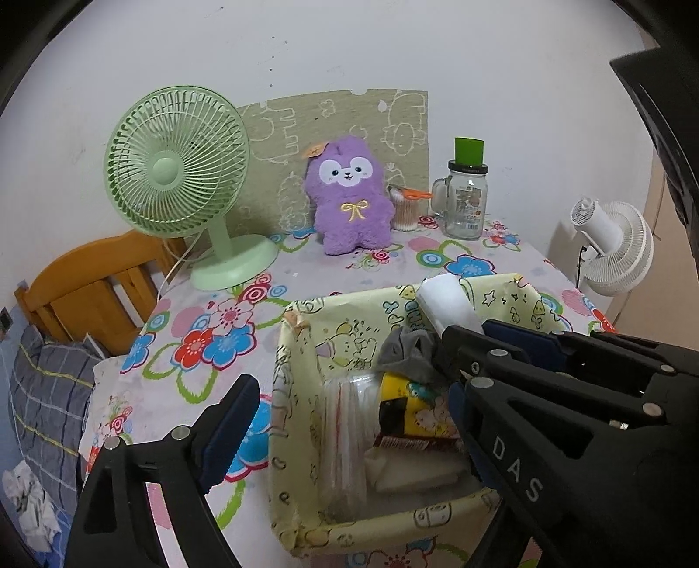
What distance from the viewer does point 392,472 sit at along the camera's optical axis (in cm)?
14.9

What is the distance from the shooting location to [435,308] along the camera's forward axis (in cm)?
15.2

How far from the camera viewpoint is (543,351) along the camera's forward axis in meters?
0.101

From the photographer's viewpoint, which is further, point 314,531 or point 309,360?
point 309,360

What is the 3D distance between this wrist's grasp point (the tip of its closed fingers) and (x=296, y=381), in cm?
4.4

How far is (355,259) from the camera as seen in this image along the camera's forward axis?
1.401 ft

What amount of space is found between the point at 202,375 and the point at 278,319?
11.9 centimetres

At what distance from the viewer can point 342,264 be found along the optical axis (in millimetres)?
420

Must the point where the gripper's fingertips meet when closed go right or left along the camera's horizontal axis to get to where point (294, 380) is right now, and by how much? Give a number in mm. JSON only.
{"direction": "left", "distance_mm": 34}

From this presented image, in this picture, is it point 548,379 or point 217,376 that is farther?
point 217,376

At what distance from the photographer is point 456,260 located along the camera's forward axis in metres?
0.401

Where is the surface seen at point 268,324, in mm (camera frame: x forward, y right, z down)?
(323, -104, 23)

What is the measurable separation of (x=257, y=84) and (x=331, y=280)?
0.399m

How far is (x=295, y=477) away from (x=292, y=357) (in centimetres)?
7.5

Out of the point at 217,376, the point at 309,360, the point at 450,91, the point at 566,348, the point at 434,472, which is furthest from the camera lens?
the point at 450,91

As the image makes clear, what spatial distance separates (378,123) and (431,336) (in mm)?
461

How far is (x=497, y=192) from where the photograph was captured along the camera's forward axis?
54.6cm

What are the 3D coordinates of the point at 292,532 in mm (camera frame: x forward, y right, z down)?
(75, -23, 89)

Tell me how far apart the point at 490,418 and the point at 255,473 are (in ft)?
0.654

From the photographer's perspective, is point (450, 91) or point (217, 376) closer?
point (217, 376)

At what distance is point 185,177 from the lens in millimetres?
254

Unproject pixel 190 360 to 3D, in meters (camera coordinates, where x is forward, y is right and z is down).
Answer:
(0.283, -0.198, 0.067)

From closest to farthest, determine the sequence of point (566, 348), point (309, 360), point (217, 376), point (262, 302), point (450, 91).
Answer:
point (566, 348)
point (309, 360)
point (217, 376)
point (262, 302)
point (450, 91)

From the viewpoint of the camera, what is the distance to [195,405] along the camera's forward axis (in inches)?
9.16

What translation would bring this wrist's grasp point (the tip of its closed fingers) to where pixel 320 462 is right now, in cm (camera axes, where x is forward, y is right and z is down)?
(1.3, -1.9, 6.0)

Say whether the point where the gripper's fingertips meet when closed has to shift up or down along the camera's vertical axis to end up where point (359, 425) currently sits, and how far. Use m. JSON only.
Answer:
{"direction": "down", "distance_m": 0.047}

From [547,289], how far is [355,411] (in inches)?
13.39
